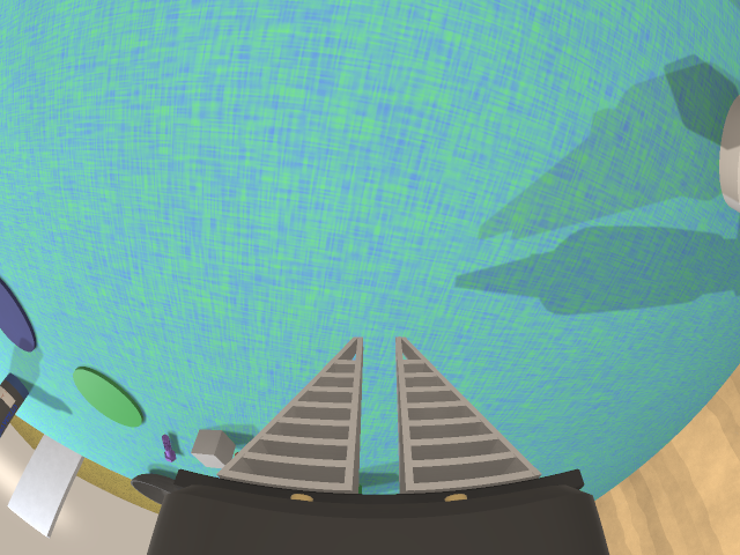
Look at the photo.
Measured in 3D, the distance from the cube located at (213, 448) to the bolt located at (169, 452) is 0.096 metres.
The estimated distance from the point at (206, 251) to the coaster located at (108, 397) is 0.223 metres.
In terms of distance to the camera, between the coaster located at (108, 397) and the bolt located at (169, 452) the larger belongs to the bolt.
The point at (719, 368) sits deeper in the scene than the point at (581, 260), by 0.078 metres.
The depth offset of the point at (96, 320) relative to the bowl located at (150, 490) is -0.158 metres.
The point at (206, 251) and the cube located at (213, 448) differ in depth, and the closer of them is the point at (206, 251).
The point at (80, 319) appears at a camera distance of 0.180 metres.
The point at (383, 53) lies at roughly 0.106 metres from the camera.
